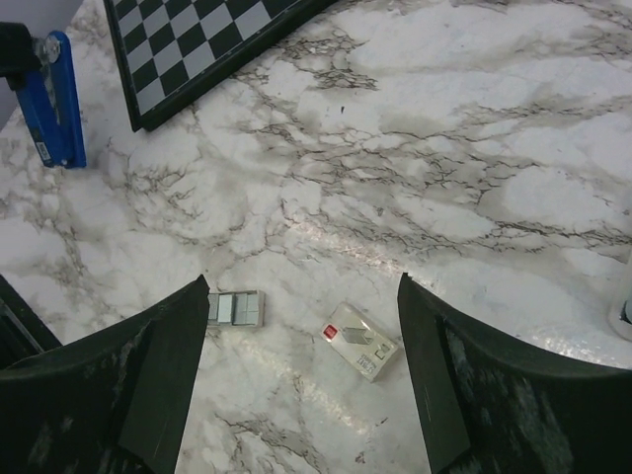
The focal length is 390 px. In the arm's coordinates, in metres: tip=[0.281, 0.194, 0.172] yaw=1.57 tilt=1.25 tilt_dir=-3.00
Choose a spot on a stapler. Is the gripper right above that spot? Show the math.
Stapler: at (36, 64)
Spot straight below the gripper: (388, 331)
Offset right in the picture ≈ -0.324 m
Offset up in the picture ≈ 0.274 m
Picture right, in the arm's axes = (cos(yaw), sin(yaw)) = (cos(1.57), sin(1.57)) = (0.001, 1.000)
Picture up, in the arm's axes = (-sin(yaw), cos(yaw)) = (-1.000, 0.001)
Move = offset right × picture right + offset up × picture up = -0.324 × (0.001, 1.000) + 0.274 × (-1.000, 0.001) = (-0.274, -0.324) m
Target = tip + move = (0.281, 0.194) + (-0.274, -0.324) = (0.007, -0.130) m
Distance to move = √((-0.274)² + (-0.324)²) = 0.424 m
Lined up (within 0.02 m)? 0.424 ≥ 0.02, so no
